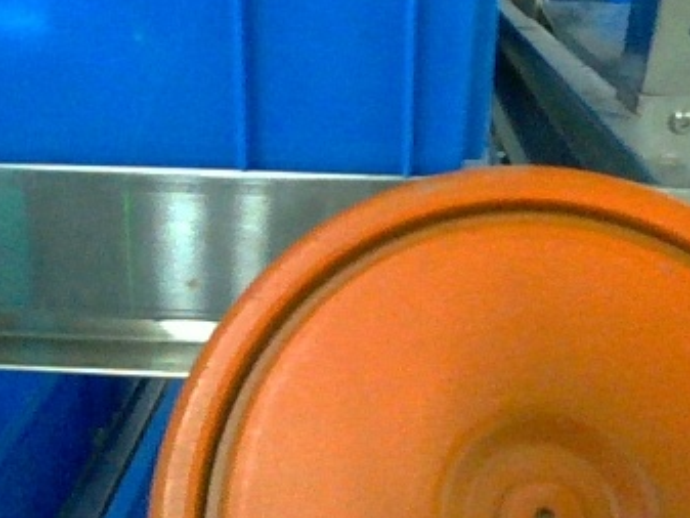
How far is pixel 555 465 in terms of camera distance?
9.3 cm

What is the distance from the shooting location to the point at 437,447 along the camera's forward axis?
0.308ft

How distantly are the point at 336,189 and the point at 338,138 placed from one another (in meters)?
0.024

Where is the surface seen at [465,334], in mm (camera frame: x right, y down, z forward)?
(14, 9, 95)

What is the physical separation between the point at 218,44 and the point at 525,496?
0.255 m

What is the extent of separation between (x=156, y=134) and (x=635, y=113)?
25.2 cm

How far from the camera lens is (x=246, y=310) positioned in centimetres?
9.0

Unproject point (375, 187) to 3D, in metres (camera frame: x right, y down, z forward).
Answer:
(0.012, -0.028, 0.321)

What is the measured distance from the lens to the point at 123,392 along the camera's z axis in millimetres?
1161

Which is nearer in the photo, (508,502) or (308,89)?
(508,502)

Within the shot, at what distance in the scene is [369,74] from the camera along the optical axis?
1.035 ft

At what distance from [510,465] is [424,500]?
1.0cm

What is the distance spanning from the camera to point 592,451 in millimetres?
94

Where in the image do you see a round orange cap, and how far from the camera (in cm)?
(543,492), 9.2 cm

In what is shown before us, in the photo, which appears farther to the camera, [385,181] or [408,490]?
[385,181]

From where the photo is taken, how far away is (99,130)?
33.2 cm

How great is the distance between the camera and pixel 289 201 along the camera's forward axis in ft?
1.051
